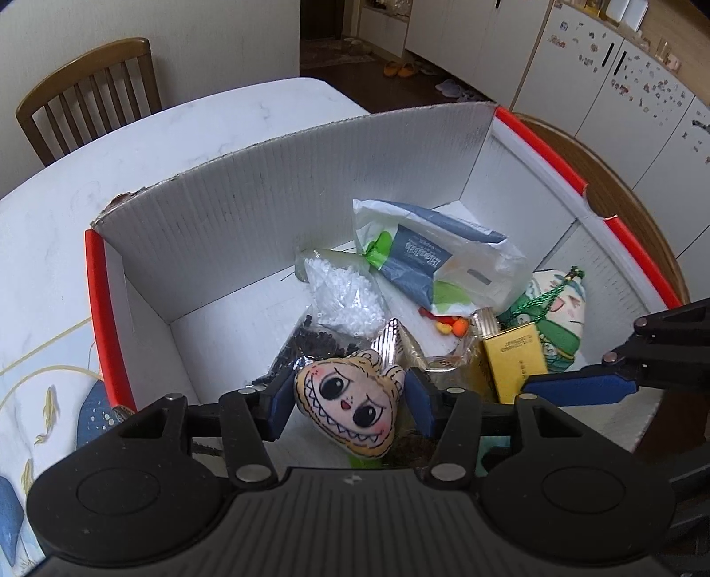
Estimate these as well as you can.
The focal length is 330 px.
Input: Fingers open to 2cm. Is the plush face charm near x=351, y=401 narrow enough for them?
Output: nope
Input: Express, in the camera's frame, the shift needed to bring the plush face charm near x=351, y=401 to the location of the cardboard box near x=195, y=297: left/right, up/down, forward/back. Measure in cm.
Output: 10.6 left, then 4.1 up, then 8.3 forward
